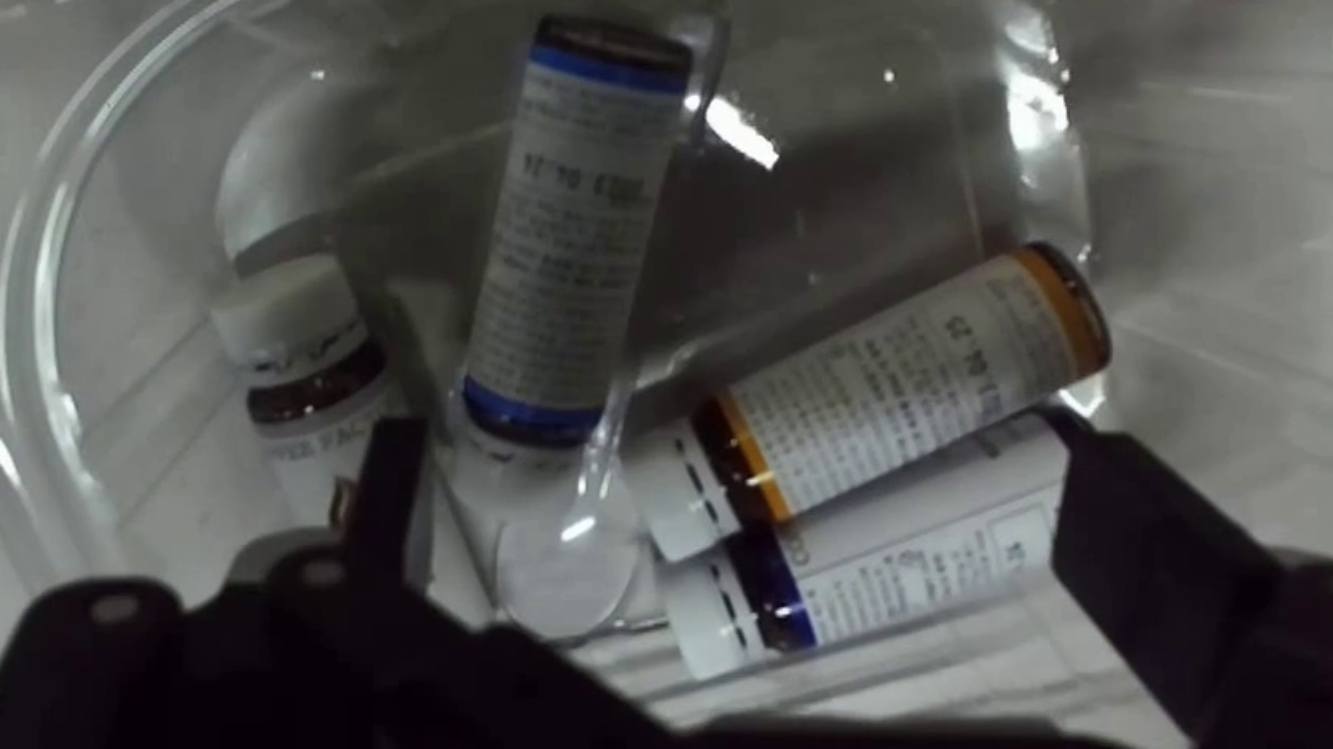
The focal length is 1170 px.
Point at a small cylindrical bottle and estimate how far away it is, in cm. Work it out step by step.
Location: (947, 362)
Edges: (639, 509), (1090, 295)
Span in pixels = √((1090 − 639)² + (509 − 295)²) = 499 px
Actual span ≈ 7.7 cm
Depth = focal length × actual span ÷ span in pixels = 1170 × 7.7 ÷ 499 = 18.1 cm
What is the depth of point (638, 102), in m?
0.167
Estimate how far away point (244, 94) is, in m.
0.186
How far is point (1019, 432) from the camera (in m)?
0.194
